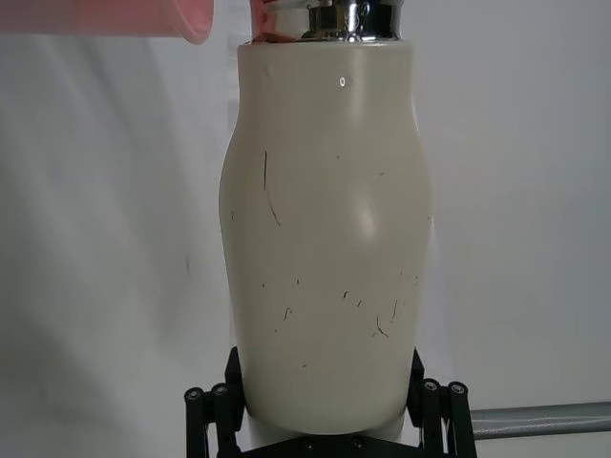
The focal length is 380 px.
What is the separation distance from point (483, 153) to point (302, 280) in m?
0.632

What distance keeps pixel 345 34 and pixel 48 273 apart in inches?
6.01

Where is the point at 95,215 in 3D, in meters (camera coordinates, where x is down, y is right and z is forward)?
(-0.011, -0.114, 0.199)

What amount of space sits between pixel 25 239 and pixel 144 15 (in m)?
0.111

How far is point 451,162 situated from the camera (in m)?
0.645

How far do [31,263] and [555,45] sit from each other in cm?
76.9

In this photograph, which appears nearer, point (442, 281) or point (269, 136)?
point (269, 136)

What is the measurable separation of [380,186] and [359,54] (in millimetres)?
32

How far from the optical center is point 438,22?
2.028 feet

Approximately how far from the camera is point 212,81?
19.51 inches

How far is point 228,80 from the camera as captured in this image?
0.603 meters

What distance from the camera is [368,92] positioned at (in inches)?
3.55

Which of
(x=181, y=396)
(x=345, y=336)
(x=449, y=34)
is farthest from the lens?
(x=449, y=34)

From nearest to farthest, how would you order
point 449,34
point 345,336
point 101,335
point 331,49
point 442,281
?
point 331,49 < point 345,336 < point 101,335 < point 442,281 < point 449,34

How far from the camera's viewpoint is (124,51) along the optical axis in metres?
0.248

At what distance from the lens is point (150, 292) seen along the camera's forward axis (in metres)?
0.259

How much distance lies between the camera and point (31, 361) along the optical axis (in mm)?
145

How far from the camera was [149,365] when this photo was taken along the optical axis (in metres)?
0.249

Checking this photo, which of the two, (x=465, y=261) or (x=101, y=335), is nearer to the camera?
(x=101, y=335)

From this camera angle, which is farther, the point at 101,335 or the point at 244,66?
the point at 101,335

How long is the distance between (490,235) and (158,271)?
1.867 feet

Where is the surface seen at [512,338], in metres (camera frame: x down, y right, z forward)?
(0.185, 0.363, 0.668)

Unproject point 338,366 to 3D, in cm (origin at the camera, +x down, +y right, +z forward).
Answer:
(4.2, 0.9, 12.0)
